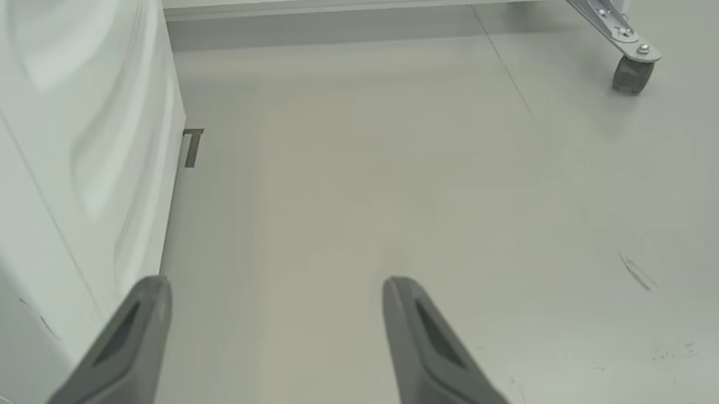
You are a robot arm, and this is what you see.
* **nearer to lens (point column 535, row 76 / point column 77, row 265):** Point column 77, row 265
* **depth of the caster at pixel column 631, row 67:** 33 inches
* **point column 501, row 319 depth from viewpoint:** 21 inches
